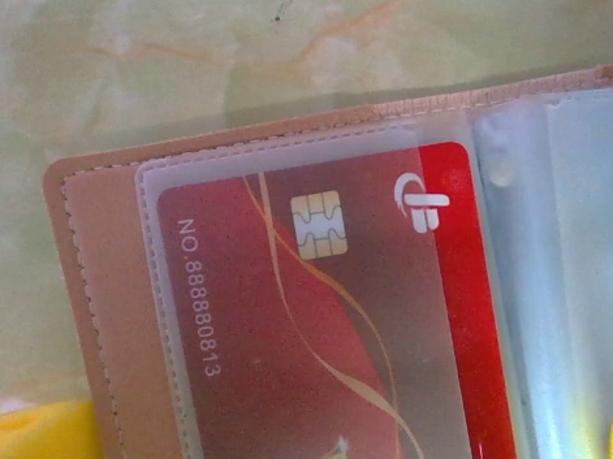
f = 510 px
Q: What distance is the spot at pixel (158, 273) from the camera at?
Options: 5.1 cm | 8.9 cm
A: 8.9 cm
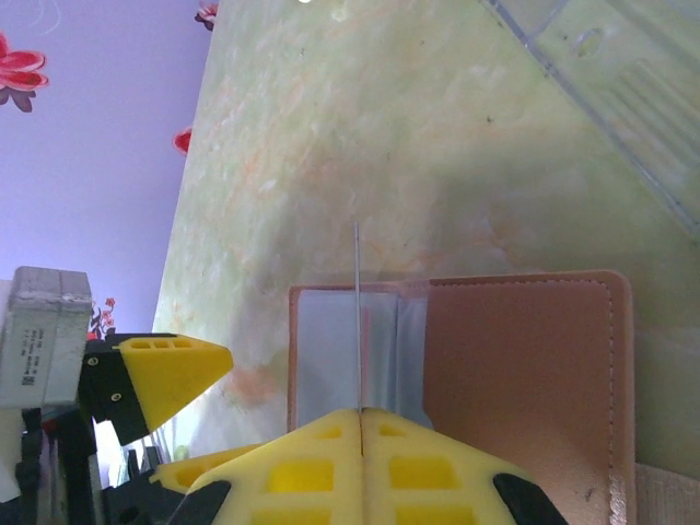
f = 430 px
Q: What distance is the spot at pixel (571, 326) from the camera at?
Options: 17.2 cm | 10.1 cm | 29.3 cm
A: 10.1 cm
